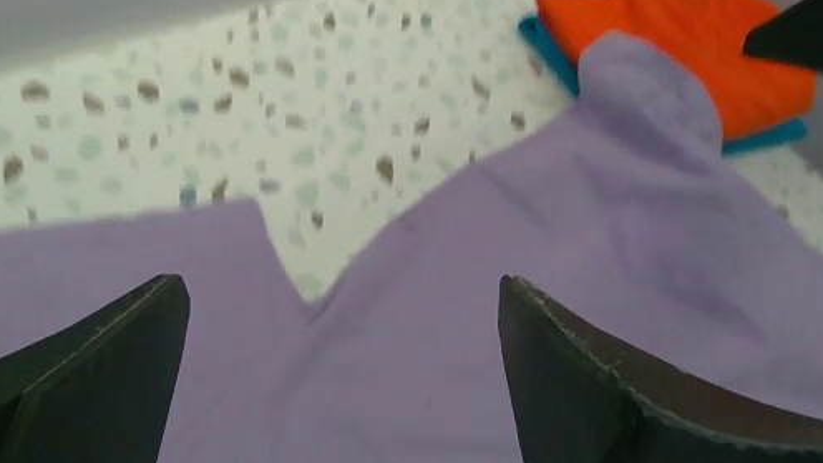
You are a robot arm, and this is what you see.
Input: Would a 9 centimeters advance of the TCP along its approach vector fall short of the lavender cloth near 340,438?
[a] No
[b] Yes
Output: [a]
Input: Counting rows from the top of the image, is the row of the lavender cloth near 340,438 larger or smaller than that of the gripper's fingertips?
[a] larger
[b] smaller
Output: [a]
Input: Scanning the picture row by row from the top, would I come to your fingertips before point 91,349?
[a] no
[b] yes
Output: [b]
